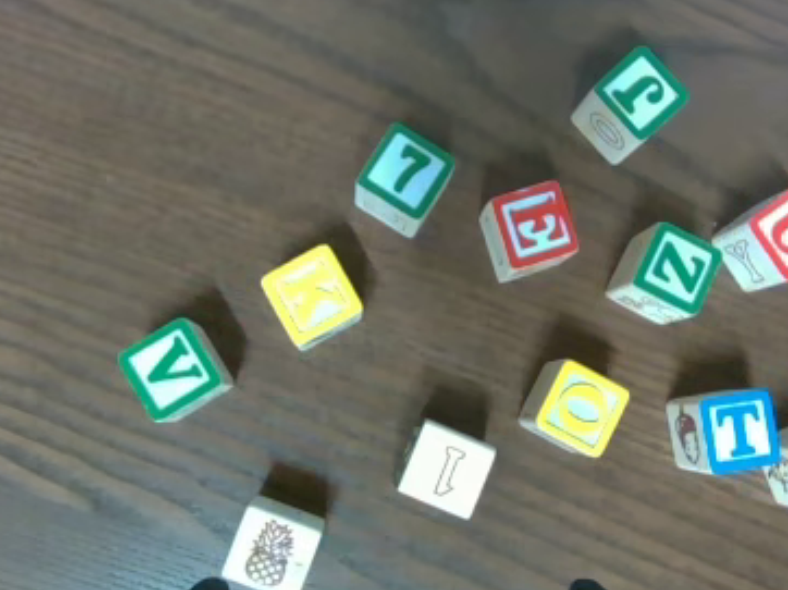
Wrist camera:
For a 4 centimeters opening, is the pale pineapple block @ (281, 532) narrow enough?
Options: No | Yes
Yes
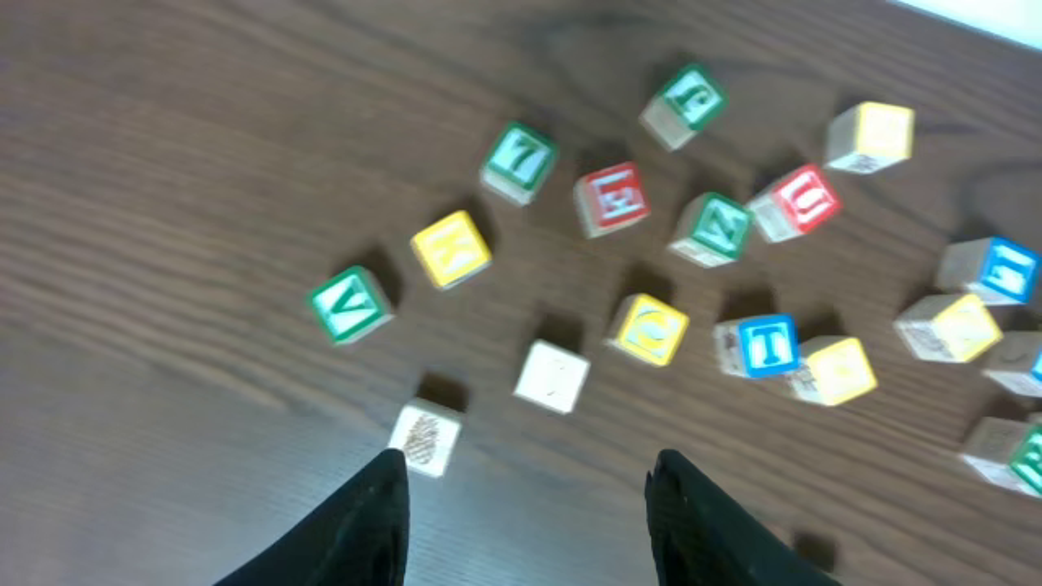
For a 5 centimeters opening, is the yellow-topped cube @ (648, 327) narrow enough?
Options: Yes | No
Yes
